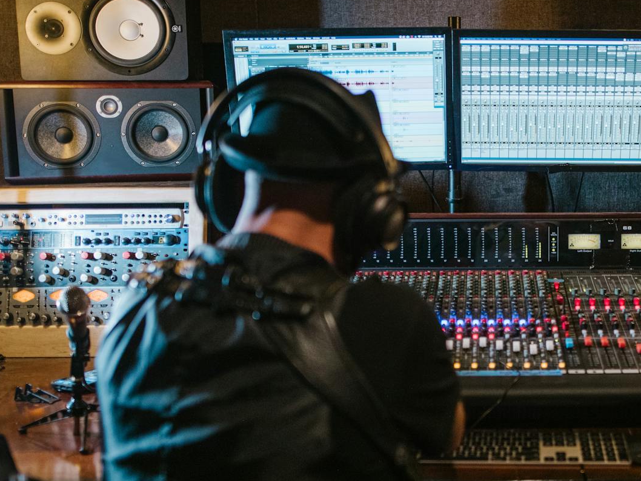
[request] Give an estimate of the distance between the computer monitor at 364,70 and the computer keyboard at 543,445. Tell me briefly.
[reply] Just about 1.06 m.
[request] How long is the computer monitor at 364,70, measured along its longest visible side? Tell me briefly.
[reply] Approximately 0.57 m.
